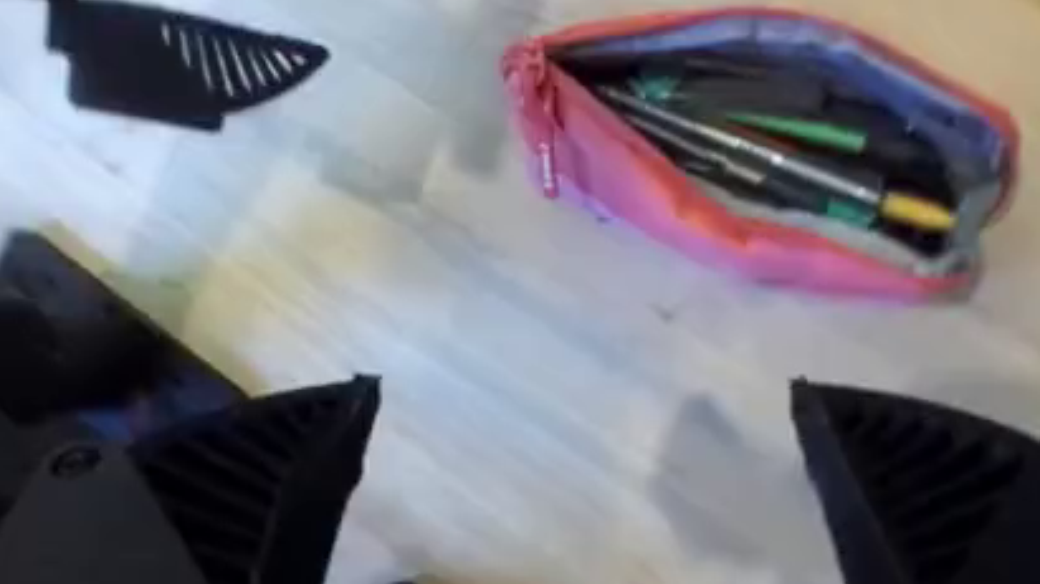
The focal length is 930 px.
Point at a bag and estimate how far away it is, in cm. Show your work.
Location: (600, 165)
Edges: (508, 50), (991, 219)
Size in pixels = √((991 − 508)² + (219 − 50)²) = 512 px
True size ≈ 21.9 cm
Depth = focal length × true size / size in pixels = 930 × 21.9 / 512 = 39.8 cm
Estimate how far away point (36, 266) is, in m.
0.567
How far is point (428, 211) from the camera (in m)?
0.504
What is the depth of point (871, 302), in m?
0.436
